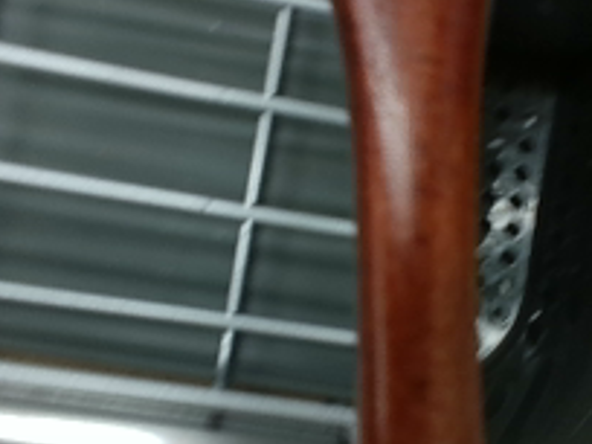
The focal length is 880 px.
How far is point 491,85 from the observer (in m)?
0.25

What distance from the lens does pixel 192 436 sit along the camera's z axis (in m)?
0.18

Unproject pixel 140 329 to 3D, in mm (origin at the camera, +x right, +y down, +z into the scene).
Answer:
(-44, 31, 256)

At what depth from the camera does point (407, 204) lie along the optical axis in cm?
7.9

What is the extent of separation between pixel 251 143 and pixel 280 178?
0.044 ft

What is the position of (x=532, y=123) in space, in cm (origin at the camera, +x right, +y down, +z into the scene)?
(6.8, -2.8, 25.1)

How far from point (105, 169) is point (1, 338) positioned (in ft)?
0.18

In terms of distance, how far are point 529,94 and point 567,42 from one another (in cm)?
2.6

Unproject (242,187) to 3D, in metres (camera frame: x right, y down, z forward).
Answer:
(-0.016, -0.010, 0.263)

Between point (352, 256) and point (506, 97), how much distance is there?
0.06 m

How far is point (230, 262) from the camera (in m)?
0.26

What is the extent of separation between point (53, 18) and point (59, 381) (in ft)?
0.37

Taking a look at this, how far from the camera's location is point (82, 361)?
0.25 metres

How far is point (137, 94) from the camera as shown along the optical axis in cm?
26.4

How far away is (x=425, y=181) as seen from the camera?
7.9 centimetres

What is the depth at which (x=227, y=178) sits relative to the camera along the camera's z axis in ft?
0.86

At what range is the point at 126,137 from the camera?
0.26m

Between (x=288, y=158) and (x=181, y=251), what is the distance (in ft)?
0.14

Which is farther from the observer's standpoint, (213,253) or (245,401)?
(213,253)

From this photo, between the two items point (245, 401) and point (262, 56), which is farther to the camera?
point (262, 56)

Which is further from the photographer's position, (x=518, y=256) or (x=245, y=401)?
(x=518, y=256)
